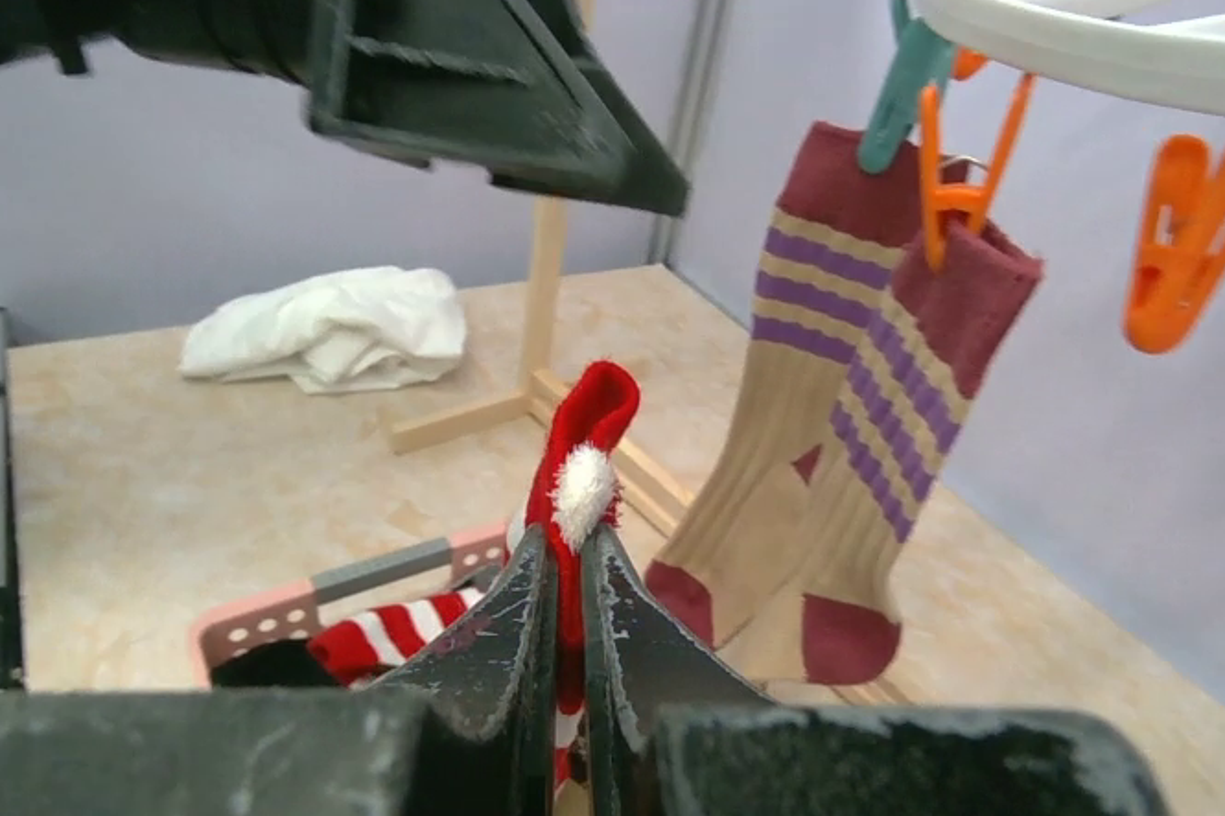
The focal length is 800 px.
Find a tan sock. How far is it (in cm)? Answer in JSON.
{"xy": [848, 212], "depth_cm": 33.9}
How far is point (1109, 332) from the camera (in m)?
0.610
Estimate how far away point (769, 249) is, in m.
0.362
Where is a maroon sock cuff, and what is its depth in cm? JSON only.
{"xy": [968, 297], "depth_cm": 24.4}
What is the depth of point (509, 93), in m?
0.206
